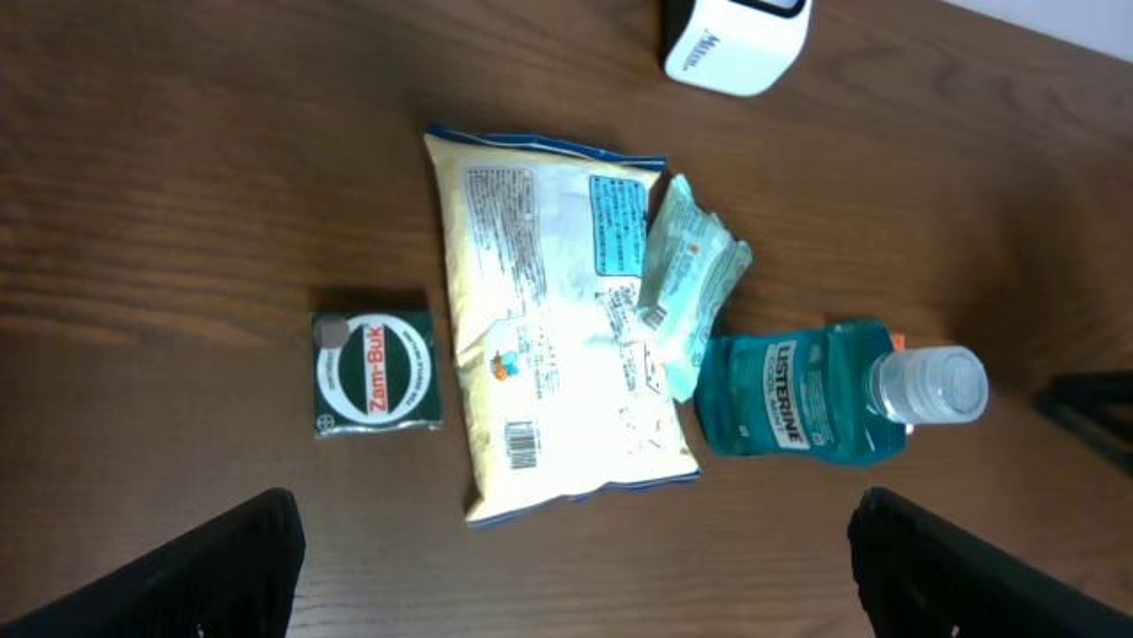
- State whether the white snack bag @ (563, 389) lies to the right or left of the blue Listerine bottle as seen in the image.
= left
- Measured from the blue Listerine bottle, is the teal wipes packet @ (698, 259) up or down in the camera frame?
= up
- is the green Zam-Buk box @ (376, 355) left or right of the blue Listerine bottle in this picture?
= left
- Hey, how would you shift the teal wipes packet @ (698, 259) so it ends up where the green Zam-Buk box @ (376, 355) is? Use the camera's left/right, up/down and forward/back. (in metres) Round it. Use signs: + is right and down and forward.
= (-0.18, +0.06, -0.07)
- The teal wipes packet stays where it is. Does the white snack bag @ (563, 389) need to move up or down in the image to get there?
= up
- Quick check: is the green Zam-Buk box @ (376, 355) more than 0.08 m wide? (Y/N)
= N
